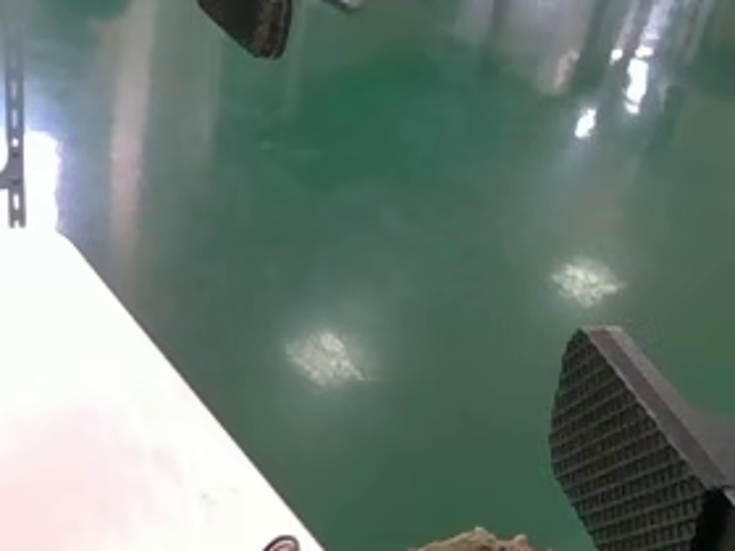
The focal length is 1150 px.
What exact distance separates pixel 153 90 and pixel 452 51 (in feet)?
2.73

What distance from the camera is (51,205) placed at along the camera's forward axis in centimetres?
223.4

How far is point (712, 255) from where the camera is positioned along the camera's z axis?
2.45 meters

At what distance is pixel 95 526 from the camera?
2.482 feet

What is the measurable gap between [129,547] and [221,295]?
1.33 m

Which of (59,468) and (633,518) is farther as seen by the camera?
(59,468)

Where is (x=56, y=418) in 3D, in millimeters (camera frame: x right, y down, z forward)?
(-234, 109, 841)

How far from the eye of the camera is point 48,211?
7.273 feet

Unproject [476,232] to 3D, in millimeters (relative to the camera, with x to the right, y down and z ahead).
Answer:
(201, -85, 2369)

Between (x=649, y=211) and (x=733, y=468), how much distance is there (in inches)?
98.68

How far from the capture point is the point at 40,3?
3.15m

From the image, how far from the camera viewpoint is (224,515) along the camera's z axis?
0.79 metres

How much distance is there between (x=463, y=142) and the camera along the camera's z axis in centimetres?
270.6

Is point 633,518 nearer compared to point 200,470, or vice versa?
point 633,518

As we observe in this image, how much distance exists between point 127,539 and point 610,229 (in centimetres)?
184.8

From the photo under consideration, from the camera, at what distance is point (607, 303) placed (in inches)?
88.24

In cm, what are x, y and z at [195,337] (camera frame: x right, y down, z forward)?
(-29.4, 10.5, 194.0)

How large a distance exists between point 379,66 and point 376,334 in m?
1.16

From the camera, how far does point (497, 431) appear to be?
6.107 ft

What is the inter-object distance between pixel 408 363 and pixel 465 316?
19.5 cm
